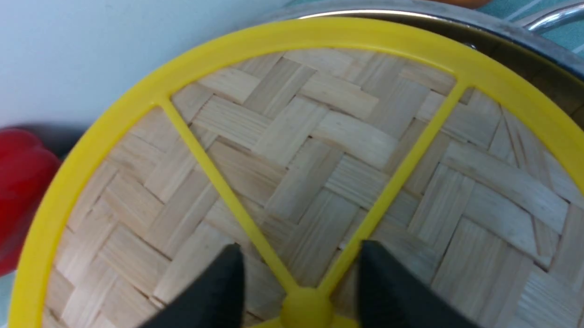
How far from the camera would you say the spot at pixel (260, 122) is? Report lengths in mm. 148 millimetres
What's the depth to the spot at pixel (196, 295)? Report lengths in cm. 8.7 centimetres
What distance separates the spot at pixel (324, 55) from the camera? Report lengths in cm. 16.4 centimetres
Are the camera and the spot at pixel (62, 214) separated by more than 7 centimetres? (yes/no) yes
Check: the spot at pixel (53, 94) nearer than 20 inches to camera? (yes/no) yes
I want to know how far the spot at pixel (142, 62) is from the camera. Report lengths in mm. 264 millimetres
